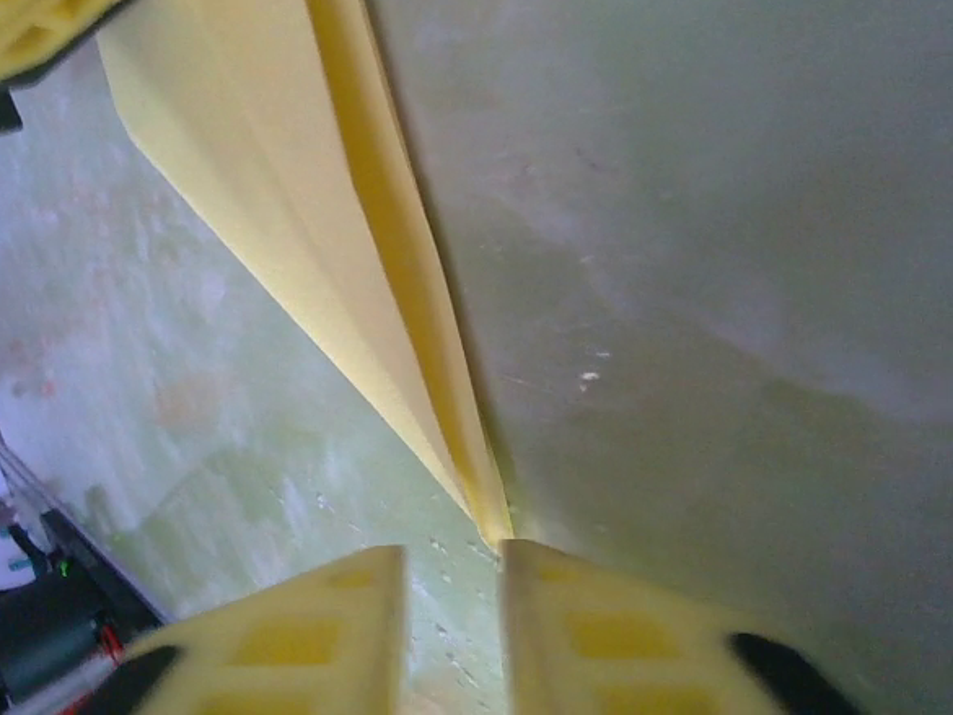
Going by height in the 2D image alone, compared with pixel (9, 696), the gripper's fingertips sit higher.
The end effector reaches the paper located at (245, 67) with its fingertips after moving 3.8 cm left, 6.7 cm up and 5.5 cm forward.
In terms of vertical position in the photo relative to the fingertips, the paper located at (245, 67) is further up.
